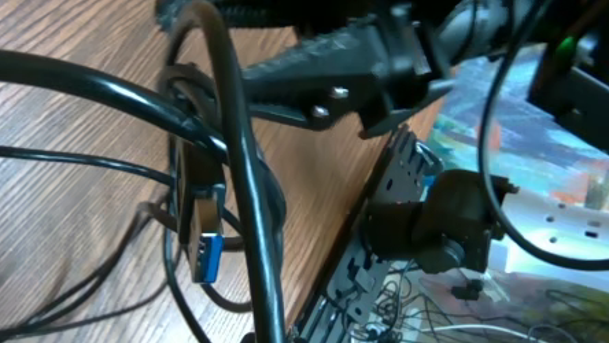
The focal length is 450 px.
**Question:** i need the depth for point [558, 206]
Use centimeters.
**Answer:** 37.6

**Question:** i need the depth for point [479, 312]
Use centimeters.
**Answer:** 174.4

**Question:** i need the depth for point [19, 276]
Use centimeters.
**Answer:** 30.2

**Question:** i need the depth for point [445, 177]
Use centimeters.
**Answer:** 42.1

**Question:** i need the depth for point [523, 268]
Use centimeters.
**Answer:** 38.0

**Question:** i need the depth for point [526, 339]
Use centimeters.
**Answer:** 128.8

